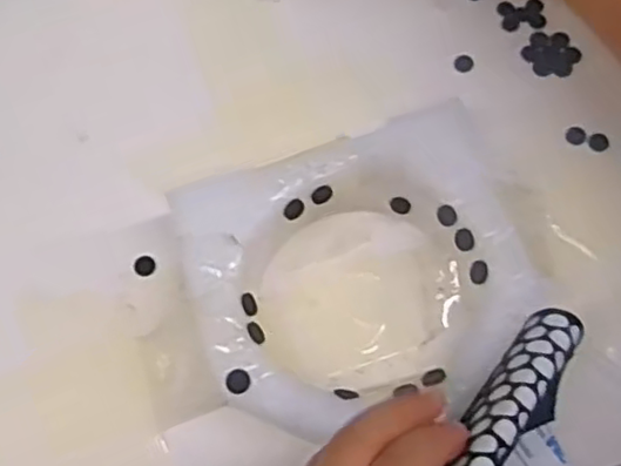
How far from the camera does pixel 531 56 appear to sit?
417 mm

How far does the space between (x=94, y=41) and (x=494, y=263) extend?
0.863 feet

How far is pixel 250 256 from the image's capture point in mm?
336

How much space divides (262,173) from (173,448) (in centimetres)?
12.9

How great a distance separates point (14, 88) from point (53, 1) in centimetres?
5.5

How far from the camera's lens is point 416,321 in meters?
0.360

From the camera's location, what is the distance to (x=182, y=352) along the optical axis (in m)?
0.350

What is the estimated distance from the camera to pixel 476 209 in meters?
0.343

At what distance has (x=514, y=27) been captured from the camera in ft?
1.385

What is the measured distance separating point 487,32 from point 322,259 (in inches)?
6.44

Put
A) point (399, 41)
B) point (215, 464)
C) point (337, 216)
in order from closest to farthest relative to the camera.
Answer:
point (215, 464)
point (337, 216)
point (399, 41)

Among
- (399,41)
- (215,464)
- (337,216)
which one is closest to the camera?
(215,464)

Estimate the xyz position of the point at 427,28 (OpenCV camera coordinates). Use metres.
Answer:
(0.065, -0.113, 0.426)

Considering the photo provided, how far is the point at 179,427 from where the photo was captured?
33.8 centimetres

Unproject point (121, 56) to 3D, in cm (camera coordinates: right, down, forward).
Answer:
(-11.0, -10.2, 44.2)

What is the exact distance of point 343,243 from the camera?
373 mm

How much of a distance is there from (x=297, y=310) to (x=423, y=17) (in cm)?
18.5

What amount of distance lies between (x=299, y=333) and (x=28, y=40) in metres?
0.236

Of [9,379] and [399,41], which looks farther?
[399,41]

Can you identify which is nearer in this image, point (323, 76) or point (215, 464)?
point (215, 464)

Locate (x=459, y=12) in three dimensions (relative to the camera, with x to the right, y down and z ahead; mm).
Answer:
(83, -123, 429)

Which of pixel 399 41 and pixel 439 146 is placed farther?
pixel 399 41

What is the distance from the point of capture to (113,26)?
441 millimetres
